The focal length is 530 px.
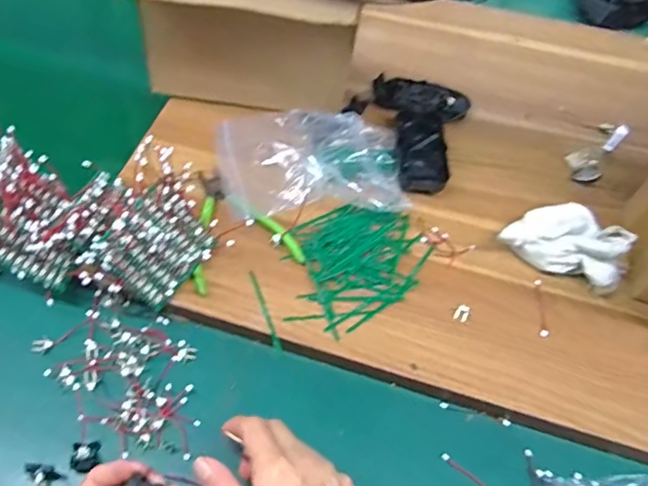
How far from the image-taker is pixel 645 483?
46.1 cm

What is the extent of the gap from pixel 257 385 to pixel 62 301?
0.199 metres

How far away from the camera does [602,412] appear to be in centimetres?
46.6

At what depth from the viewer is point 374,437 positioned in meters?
0.454

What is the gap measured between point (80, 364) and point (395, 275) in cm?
29.9

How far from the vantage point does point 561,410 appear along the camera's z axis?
0.466 meters

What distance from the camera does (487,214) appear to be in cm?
58.2

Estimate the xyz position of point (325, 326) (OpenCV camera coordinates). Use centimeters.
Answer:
(0.0, 7.5, 47.8)

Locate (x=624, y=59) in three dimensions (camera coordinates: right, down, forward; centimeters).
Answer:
(39.1, -24.1, 74.3)

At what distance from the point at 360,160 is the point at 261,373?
0.222 metres

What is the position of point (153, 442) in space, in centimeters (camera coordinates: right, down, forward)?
(-14.0, 16.4, 42.7)

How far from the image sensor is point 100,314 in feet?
1.573

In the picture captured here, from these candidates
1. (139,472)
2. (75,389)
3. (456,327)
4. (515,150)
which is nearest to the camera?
(139,472)

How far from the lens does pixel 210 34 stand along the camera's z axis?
1.818 feet

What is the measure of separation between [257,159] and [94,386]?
0.916 ft

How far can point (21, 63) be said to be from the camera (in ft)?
3.771

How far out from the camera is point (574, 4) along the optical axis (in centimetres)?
87.0

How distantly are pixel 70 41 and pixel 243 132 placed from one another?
774 millimetres

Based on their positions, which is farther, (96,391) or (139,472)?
(96,391)

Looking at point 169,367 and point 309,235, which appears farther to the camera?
point 309,235

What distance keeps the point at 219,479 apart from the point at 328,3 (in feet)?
1.316

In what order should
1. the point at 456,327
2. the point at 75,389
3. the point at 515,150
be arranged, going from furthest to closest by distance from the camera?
the point at 515,150
the point at 456,327
the point at 75,389

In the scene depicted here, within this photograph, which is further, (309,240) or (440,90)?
(440,90)
